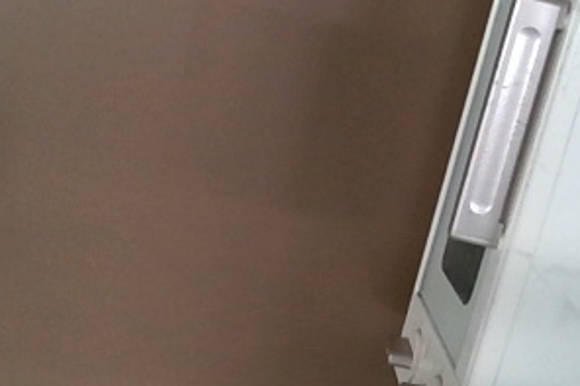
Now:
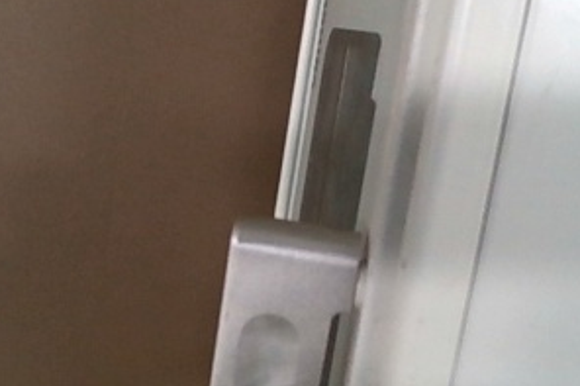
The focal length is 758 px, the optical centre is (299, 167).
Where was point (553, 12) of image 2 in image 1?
out of view
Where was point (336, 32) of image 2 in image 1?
out of view
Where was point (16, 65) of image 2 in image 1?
out of view
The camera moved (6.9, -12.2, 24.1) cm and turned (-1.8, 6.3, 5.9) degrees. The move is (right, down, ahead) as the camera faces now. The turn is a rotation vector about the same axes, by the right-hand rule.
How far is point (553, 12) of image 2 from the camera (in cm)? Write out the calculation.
In image 1: out of view, so can't triangulate
Estimated depth: about 13.0 cm
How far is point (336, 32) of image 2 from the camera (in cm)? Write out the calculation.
In image 1: out of view, so can't triangulate
Estimated depth: about 24.4 cm
